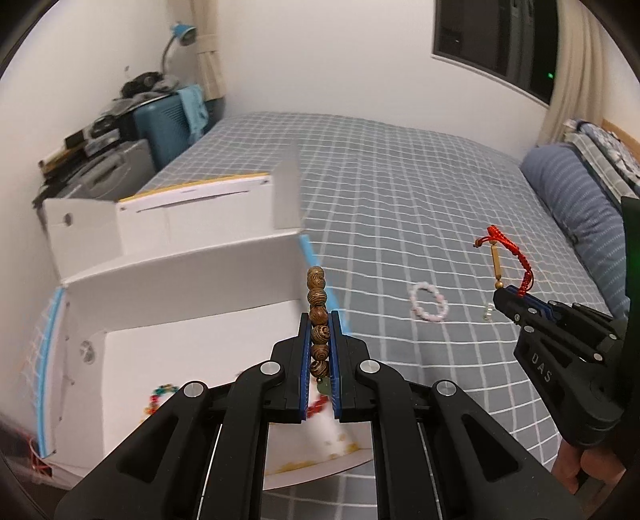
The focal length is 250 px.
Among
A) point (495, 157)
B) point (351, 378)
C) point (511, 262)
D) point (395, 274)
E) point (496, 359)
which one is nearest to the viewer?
point (351, 378)

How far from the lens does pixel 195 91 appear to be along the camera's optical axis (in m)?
0.770

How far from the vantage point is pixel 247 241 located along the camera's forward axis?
0.254 metres

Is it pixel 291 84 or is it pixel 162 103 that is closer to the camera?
pixel 162 103

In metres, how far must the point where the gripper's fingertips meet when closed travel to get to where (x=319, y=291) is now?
0.024

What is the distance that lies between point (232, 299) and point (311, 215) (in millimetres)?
273

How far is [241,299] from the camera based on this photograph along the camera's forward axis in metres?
0.312

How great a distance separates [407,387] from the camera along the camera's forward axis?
0.215 feet

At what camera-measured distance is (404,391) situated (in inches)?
2.53

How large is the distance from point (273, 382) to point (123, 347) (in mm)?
339

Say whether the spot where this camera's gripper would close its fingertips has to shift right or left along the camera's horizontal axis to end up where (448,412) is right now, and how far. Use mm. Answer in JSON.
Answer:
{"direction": "right", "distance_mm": 37}

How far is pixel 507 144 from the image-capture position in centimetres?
86.1

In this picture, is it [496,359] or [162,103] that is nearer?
[496,359]

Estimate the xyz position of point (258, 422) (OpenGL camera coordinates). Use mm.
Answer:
(-15, -41, -53)

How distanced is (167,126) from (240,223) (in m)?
0.642

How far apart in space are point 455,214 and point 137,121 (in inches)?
43.06

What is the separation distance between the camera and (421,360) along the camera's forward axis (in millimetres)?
281

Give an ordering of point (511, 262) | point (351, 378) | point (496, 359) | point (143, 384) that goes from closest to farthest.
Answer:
point (351, 378) < point (143, 384) < point (496, 359) < point (511, 262)

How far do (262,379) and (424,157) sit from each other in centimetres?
94.2

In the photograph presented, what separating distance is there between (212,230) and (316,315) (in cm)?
40.0

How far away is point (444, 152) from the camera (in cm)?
81.6

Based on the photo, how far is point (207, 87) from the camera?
2.610 ft

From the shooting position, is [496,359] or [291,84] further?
[291,84]

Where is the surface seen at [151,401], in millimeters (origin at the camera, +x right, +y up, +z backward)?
(-209, -173, -217)

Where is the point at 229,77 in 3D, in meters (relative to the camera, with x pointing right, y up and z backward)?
(-0.434, 0.900, -0.889)

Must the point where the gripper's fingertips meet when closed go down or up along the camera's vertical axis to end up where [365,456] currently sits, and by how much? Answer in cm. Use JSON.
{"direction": "down", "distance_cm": 17.2}

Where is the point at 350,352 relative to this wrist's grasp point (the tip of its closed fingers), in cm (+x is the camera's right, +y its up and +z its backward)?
(1.3, 0.1, 4.2)
